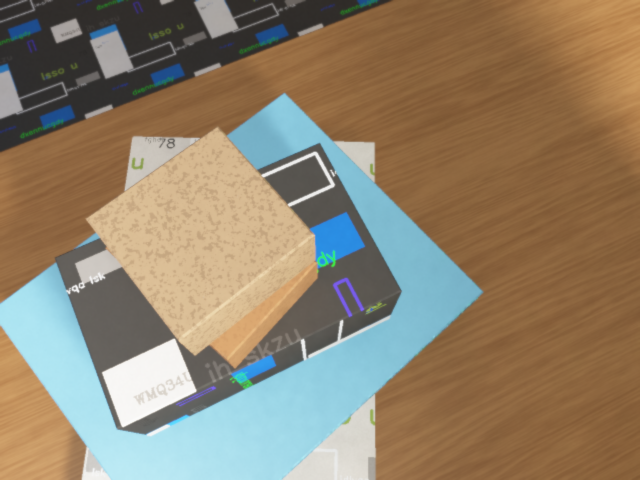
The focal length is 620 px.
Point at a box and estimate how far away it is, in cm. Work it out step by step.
Location: (205, 239)
Opposite edges: (156, 170), (259, 304)
Apparent span = √((259 - 156)² + (304 - 170)²) = 169 px
Physical span ≈ 6.6 cm
Depth = focal length · physical span / apparent span = 620 · 6.6 / 169 = 24.2 cm
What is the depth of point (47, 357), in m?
0.332
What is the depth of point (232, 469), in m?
0.312
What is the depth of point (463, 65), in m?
0.444
